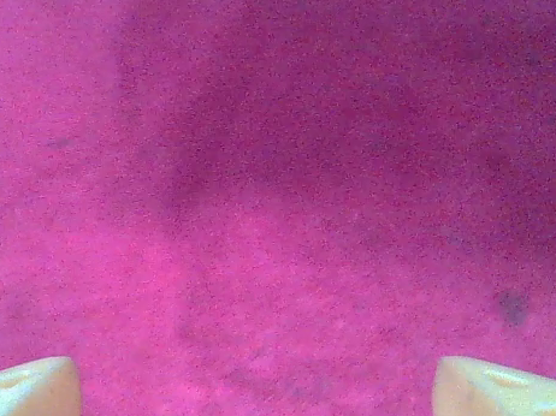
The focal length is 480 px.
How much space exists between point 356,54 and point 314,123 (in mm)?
24

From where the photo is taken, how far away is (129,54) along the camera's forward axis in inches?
6.00

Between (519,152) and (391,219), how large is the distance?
0.04 metres

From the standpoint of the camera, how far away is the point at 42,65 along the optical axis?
157 mm

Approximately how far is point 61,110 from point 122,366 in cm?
8.8

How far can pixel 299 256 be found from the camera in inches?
5.68

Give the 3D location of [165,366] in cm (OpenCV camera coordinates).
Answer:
(-3.6, 5.1, 15.1)

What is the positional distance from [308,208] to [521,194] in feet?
0.20

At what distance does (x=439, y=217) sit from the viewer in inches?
5.43

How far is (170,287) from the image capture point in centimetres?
15.1

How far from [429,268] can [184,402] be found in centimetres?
8.7

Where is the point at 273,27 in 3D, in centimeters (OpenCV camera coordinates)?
(-0.1, -5.6, 14.5)

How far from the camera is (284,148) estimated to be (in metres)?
0.14

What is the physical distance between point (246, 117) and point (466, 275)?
0.261 feet

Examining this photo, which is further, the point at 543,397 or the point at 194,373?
the point at 194,373

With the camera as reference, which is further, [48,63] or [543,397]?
[48,63]

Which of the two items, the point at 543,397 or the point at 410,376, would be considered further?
the point at 410,376

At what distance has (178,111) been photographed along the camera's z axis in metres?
0.15

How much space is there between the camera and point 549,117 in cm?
13.3

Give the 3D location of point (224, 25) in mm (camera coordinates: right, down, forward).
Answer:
(-17, -57, 147)

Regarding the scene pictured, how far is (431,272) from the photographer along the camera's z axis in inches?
5.45
